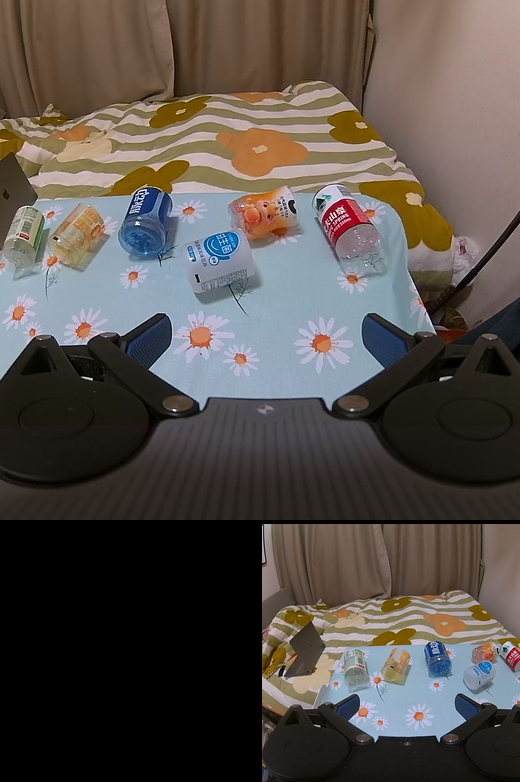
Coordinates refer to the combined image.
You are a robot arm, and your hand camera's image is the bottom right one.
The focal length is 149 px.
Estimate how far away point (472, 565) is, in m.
1.186
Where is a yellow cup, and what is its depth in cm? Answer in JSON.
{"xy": [396, 665], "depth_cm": 36.3}
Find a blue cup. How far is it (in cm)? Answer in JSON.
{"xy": [437, 656], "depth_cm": 37.5}
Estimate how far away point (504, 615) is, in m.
1.004
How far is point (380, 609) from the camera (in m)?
1.166
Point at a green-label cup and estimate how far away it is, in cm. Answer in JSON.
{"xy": [355, 666], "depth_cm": 35.8}
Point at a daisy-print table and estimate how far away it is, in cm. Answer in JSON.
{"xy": [422, 702], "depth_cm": 34.6}
